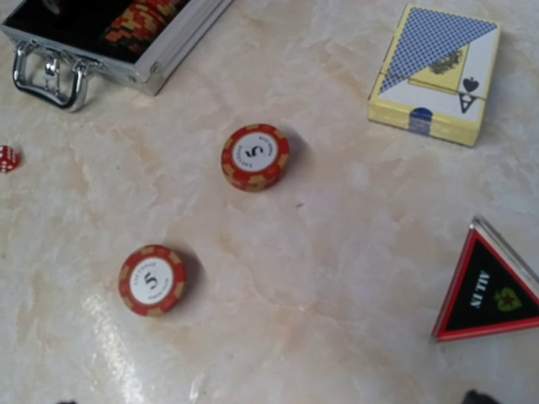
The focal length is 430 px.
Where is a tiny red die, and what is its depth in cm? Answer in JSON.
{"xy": [12, 162], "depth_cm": 30.9}
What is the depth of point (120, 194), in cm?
27.7
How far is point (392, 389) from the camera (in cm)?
19.1
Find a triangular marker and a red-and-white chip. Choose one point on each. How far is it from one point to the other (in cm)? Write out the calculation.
Triangular marker: pixel (491, 299), depth ≈ 19.3 cm
Red-and-white chip: pixel (152, 273), depth ≈ 23.1 cm
Offset across the image ≈ 17.3 cm
Depth offset = 23.1 - 19.3 = 3.8 cm
Total distance = sqrt(offset across the image^2 + depth offset^2) = sqrt(17.3^2 + 3.8^2) = 17.7 cm
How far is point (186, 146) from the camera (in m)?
0.28
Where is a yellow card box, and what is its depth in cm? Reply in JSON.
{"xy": [433, 80], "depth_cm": 23.5}
